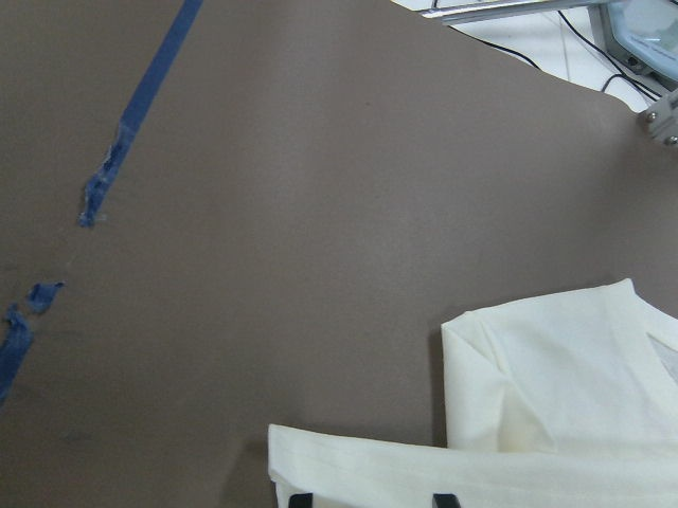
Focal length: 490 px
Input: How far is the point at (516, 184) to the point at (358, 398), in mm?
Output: 192 millimeters
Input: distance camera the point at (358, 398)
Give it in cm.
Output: 22.8 centimeters
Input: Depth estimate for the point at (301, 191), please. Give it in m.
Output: 0.268 meters
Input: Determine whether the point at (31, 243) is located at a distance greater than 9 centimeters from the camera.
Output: yes
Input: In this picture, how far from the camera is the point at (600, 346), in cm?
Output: 29.4 centimeters
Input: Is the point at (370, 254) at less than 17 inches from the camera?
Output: yes
